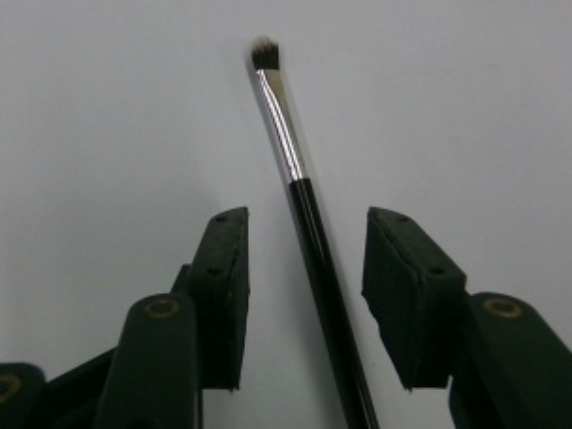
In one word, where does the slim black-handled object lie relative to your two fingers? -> Between
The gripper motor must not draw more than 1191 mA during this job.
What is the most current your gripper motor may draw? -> 1191 mA
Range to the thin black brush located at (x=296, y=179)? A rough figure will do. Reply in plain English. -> Estimated at 5 in.
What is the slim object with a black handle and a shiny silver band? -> A small brush
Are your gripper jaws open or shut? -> Open
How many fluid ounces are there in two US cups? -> There are 16 US fluid ounces in two US cups.
